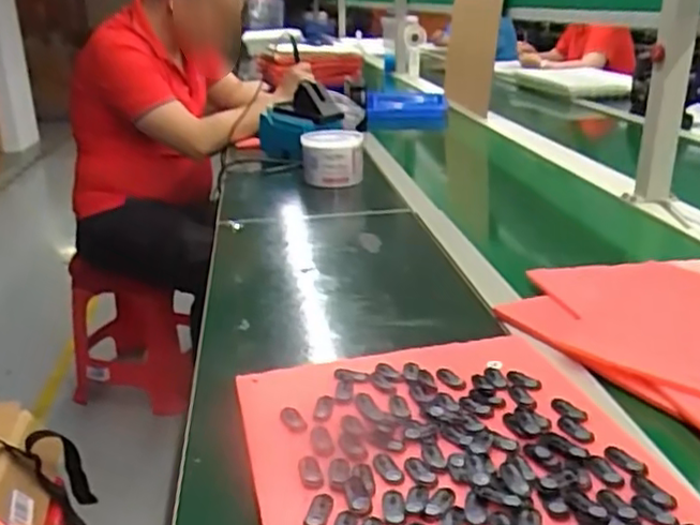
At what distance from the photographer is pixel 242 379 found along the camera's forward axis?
59.2 centimetres

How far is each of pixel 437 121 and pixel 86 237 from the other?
0.978m

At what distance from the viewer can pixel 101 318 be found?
79.19 inches

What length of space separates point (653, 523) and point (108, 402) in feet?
5.739

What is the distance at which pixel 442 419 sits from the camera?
0.524 metres

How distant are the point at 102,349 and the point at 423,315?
1561mm

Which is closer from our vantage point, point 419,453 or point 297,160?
point 419,453

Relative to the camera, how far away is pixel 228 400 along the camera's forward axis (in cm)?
57.6

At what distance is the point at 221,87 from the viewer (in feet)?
6.151

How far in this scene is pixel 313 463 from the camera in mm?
479

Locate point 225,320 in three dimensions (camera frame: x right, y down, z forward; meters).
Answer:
(-0.132, 0.062, 0.737)

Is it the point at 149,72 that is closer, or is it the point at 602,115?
the point at 149,72

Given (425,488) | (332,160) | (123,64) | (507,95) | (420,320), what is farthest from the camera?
(507,95)

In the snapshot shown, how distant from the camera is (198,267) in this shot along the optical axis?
5.202 ft

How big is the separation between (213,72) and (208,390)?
4.541 feet

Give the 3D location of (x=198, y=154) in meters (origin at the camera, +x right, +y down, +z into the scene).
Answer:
(-0.365, -0.260, 1.676)

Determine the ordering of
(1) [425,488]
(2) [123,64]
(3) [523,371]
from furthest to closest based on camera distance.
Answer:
(2) [123,64], (3) [523,371], (1) [425,488]

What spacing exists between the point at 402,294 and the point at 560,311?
7.22 inches

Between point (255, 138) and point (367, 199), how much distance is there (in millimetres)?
413

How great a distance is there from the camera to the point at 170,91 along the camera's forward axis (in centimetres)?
169.6

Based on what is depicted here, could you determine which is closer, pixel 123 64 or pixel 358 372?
pixel 358 372

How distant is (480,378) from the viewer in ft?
1.885

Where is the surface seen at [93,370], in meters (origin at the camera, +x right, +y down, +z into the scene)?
(-0.689, 0.290, 1.867)
